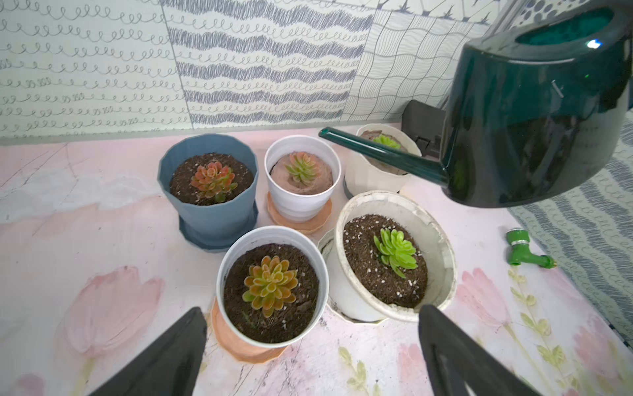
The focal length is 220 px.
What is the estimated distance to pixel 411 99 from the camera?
72.6 centimetres

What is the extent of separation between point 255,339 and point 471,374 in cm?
23.3

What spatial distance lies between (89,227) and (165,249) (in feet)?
0.420

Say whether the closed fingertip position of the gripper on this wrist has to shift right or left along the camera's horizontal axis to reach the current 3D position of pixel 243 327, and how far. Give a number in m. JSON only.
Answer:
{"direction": "left", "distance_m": 0.078}

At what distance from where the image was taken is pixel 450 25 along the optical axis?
1.867ft

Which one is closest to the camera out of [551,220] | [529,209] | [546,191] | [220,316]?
[546,191]

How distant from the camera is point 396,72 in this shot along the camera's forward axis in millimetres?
624

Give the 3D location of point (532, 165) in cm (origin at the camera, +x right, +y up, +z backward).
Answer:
(20.5, 2.4, -20.6)

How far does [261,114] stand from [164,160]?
314 millimetres

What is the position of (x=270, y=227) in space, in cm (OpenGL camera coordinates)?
(-5.5, -4.3, -29.4)

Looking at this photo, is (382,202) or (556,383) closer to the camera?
(382,202)

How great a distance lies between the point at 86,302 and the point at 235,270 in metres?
0.225

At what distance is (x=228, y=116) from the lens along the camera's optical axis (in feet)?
1.833

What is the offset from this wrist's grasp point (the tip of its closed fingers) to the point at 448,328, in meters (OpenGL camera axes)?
(0.048, 0.006, 0.017)

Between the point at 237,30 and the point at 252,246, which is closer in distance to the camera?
the point at 252,246

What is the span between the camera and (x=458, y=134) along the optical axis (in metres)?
0.224

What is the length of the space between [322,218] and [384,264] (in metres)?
0.161

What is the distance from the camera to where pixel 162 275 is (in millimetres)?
346

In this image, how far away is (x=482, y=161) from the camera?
8.70 inches

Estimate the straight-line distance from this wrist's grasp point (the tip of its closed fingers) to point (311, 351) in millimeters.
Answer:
288

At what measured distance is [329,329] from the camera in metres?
0.350

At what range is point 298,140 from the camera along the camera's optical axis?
1.336 ft

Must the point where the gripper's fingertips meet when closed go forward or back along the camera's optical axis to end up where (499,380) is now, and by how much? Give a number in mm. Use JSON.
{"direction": "back", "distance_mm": 37}

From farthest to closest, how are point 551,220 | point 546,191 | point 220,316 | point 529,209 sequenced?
point 529,209
point 551,220
point 220,316
point 546,191

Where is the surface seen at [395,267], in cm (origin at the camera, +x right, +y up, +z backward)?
(11.4, -9.6, -30.6)

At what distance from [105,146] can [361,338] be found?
1.975 feet

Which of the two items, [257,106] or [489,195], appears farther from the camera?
[257,106]
